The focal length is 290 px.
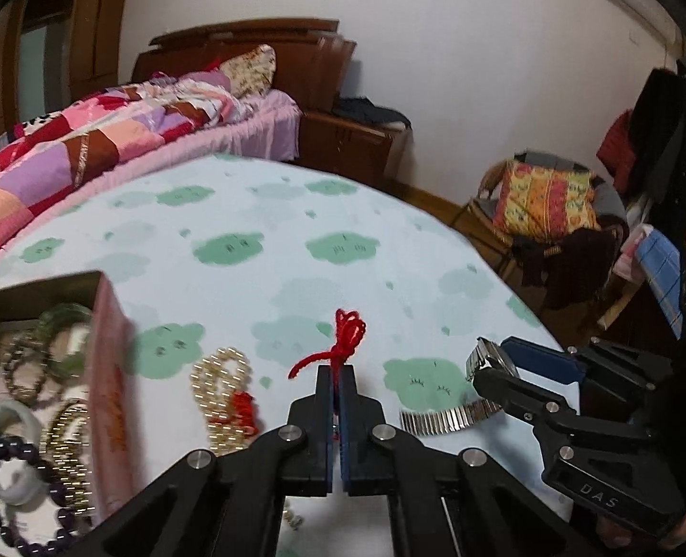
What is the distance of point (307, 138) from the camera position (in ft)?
4.81

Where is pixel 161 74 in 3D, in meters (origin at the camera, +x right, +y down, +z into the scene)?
(-1.342, -1.591, 1.500)

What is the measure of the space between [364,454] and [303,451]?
0.67 inches

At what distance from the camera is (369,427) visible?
0.08 meters

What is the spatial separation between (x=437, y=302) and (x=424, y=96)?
1.67 m

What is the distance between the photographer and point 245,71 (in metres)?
1.29

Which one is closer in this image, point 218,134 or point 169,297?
point 169,297

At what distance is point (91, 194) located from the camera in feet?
1.85

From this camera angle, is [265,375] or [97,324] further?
[265,375]

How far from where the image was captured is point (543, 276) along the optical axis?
2.622 feet

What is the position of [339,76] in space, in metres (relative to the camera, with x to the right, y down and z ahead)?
(-0.009, -1.131, 1.356)

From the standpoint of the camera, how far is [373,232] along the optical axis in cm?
30.3

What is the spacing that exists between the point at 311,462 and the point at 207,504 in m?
0.03

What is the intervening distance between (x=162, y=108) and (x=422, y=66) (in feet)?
4.51

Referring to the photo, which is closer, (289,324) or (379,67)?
(289,324)

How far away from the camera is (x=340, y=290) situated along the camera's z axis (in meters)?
0.24

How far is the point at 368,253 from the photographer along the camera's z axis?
27.7cm

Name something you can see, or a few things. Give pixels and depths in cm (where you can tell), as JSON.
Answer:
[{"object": "pink jewelry box", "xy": [109, 399], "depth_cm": 10.9}, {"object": "dark bead bracelet", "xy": [18, 509]}, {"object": "green bangle", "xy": [66, 318]}, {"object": "pearl necklace", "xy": [219, 399]}]
